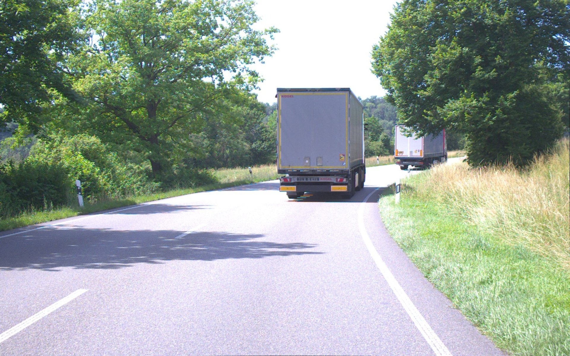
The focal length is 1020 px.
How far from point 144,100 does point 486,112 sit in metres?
18.7

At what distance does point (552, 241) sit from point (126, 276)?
7.37 metres

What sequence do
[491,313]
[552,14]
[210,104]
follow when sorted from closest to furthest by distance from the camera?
[491,313], [552,14], [210,104]

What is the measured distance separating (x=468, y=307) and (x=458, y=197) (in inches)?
805

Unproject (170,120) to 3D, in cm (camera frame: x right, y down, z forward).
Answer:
(-561, -268, 5055)

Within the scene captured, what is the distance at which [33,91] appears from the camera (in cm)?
2908

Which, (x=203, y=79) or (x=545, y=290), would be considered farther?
(x=203, y=79)

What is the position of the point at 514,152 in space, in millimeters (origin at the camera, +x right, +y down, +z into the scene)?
(10036, -958, 44223)

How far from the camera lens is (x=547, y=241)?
1601cm

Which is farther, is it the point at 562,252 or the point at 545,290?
the point at 562,252

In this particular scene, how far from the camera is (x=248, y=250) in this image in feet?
56.4

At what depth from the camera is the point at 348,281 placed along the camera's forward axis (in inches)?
506

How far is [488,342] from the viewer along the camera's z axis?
868cm

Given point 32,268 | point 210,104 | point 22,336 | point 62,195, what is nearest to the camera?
point 22,336

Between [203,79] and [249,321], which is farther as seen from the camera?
[203,79]

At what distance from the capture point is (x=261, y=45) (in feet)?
173

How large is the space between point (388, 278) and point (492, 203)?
11.6 m

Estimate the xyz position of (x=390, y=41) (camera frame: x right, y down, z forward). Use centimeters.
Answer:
(522, -641, 4933)

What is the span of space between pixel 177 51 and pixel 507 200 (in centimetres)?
2857

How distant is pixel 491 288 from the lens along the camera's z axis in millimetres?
10889

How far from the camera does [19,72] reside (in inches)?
1293

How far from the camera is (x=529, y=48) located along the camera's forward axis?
4200 centimetres

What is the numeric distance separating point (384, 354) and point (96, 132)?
36748 millimetres
